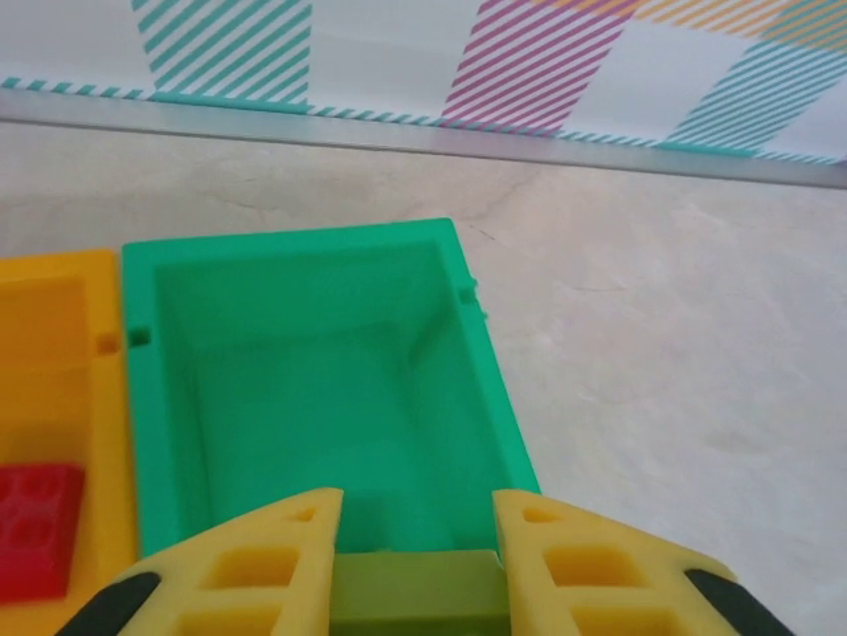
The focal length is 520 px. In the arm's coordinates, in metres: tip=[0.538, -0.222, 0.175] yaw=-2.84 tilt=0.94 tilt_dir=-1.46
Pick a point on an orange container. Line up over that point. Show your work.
Orange container: pixel (53, 358)
Going straight down, the gripper lands at: (334, 550)
Error right in the image ≈ -0.118 m
Error up in the image ≈ 0.069 m
Image right, in the arm's axes = (cos(yaw), sin(yaw)) = (cos(-2.84), sin(-2.84)) = (-0.955, -0.297)
Image up, in the arm's axes = (-sin(yaw), cos(yaw)) = (0.297, -0.955)
Move = error right * image right + error up * image up = -0.118 * (-0.955, -0.297) + 0.069 * (0.297, -0.955) = (0.133, -0.031) m
New position = tip + move = (0.538, -0.222) + (0.133, -0.031) = (0.671, -0.253) m
Length of the move = sqrt(0.133^2 + (-0.031)^2) = 0.137 m
Lined up before moving (within 0.02 m)? 0.137 >= 0.02, so no
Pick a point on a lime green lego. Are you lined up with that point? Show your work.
Lime green lego: pixel (417, 592)
Going straight down, the gripper lands at: (334, 550)
Error right in the image ≈ -0.005 m, ignoring height (the point only appears right of the landing spot because of the viewpoint)
Error up in the image ≈ -0.012 m
Image right, in the arm's axes = (cos(yaw), sin(yaw)) = (cos(-2.84), sin(-2.84)) = (-0.955, -0.297)
Image up, in the arm's axes = (-sin(yaw), cos(yaw)) = (0.297, -0.955)
Move = error right * image right + error up * image up = -0.005 * (-0.955, -0.297) + (-0.012) * (0.297, -0.955) = (0.001, 0.013) m
New position = tip + move = (0.538, -0.222) + (0.001, 0.013) = (0.539, -0.209) m
Length of the move = sqrt(0.001^2 + 0.013^2) = 0.013 m
Lined up (within 0.02 m)? 0.013 < 0.02, so yes
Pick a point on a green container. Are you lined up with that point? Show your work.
Green container: pixel (159, 398)
Going straight down, the gripper lands at: (334, 550)
Error right in the image ≈ -0.063 m
Error up in the image ≈ 0.040 m
Image right, in the arm's axes = (cos(yaw), sin(yaw)) = (cos(-2.84), sin(-2.84)) = (-0.955, -0.297)
Image up, in the arm's axes = (-sin(yaw), cos(yaw)) = (0.297, -0.955)
Move = error right * image right + error up * image up = -0.063 * (-0.955, -0.297) + 0.040 * (0.297, -0.955) = (0.072, -0.019) m
New position = tip + move = (0.538, -0.222) + (0.072, -0.019) = (0.610, -0.241) m
Length of the move = sqrt(0.072^2 + (-0.019)^2) = 0.074 m
Lined up (within 0.02 m)? 0.074 >= 0.02, so no
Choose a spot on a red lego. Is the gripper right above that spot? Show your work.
Red lego: pixel (33, 524)
Going straight down, the gripper lands at: (334, 550)
Error right in the image ≈ -0.108 m
Error up in the image ≈ 0.007 m
Image right, in the arm's axes = (cos(yaw), sin(yaw)) = (cos(-2.84), sin(-2.84)) = (-0.955, -0.297)
Image up, in the arm's axes = (-sin(yaw), cos(yaw)) = (0.297, -0.955)
Move = error right * image right + error up * image up = -0.108 * (-0.955, -0.297) + 0.007 * (0.297, -0.955) = (0.105, 0.025) m
New position = tip + move = (0.538, -0.222) + (0.105, 0.025) = (0.643, -0.197) m
Length of the move = sqrt(0.105^2 + 0.025^2) = 0.108 m
Lined up (within 0.02 m)? 0.108 >= 0.02, so no
